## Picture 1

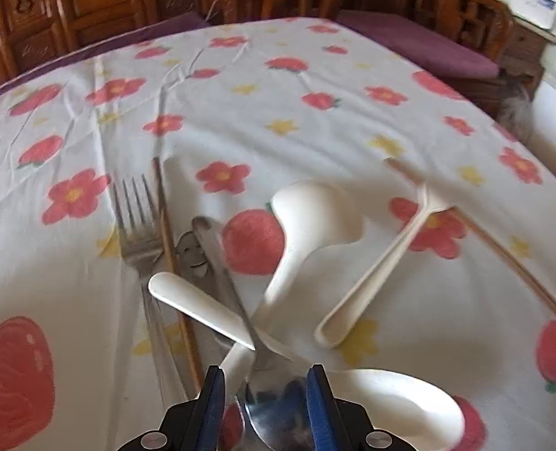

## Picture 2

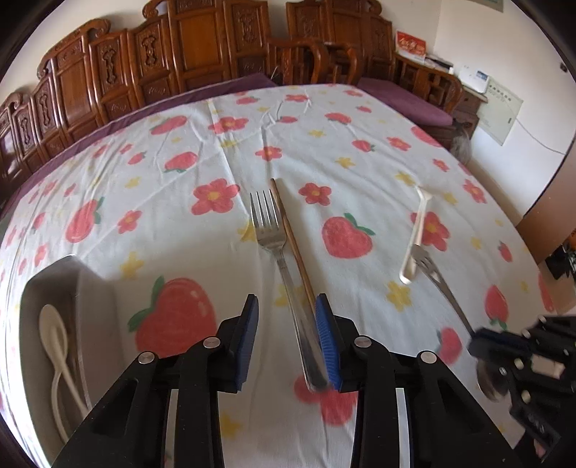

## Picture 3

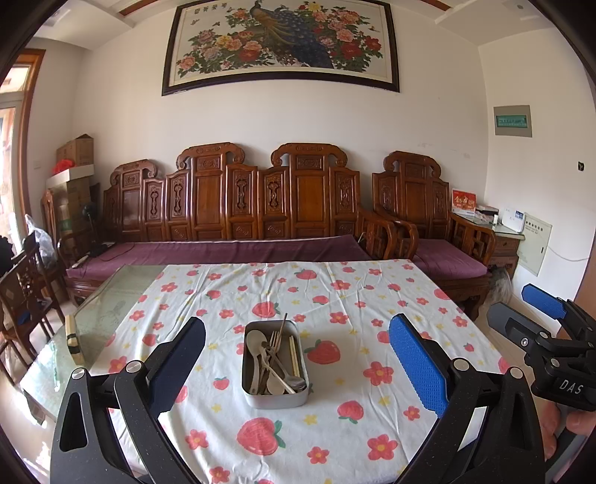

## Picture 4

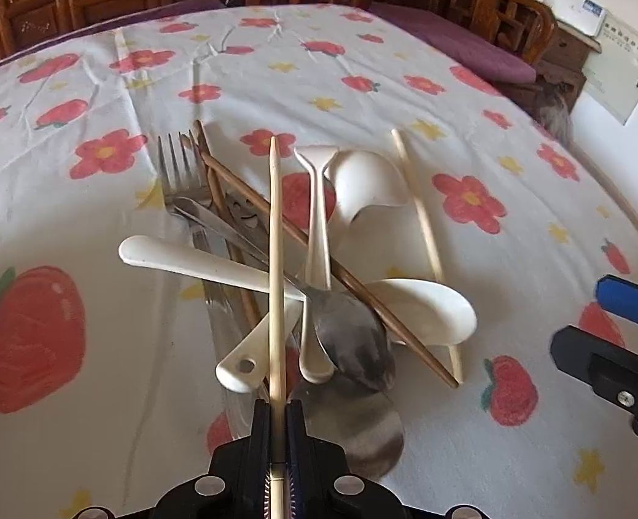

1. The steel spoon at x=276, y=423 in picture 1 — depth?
Looking through the camera, the steel spoon at x=276, y=423 in picture 1 is about 11.0 cm away.
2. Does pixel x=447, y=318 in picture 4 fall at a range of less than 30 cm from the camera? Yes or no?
Yes
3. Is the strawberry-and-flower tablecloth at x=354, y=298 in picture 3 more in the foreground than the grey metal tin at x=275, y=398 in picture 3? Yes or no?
No
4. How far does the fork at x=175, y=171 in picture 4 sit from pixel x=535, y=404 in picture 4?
distance from pixel x=535, y=404 in picture 4 to the fork at x=175, y=171 in picture 4 is roughly 23.6 cm
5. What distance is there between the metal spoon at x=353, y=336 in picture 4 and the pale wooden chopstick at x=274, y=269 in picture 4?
The metal spoon at x=353, y=336 in picture 4 and the pale wooden chopstick at x=274, y=269 in picture 4 are 4.0 cm apart.
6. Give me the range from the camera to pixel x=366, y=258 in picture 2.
Looking through the camera, pixel x=366, y=258 in picture 2 is about 19.0 cm away.
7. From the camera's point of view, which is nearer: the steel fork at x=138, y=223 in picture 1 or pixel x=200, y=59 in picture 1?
Looking at the steel fork at x=138, y=223 in picture 1 and pixel x=200, y=59 in picture 1, what sits nearer the lens is the steel fork at x=138, y=223 in picture 1.
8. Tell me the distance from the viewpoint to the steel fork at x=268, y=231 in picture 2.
The distance between the lens and the steel fork at x=268, y=231 in picture 2 is 20.4 cm.
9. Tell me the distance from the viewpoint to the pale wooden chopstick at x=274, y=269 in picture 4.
The depth of the pale wooden chopstick at x=274, y=269 in picture 4 is 14.7 cm.
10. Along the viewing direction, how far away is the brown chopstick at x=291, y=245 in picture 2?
The camera sees the brown chopstick at x=291, y=245 in picture 2 at a depth of 19.4 cm.
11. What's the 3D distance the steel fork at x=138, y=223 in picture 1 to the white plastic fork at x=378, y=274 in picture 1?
A string stretched from the steel fork at x=138, y=223 in picture 1 to the white plastic fork at x=378, y=274 in picture 1 would measure 14.3 cm.
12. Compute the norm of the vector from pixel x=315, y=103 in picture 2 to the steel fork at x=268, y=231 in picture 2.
Between pixel x=315, y=103 in picture 2 and the steel fork at x=268, y=231 in picture 2, the distance is 34.6 cm.
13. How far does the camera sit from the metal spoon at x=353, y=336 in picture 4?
The range from the camera to the metal spoon at x=353, y=336 in picture 4 is 14.4 cm.
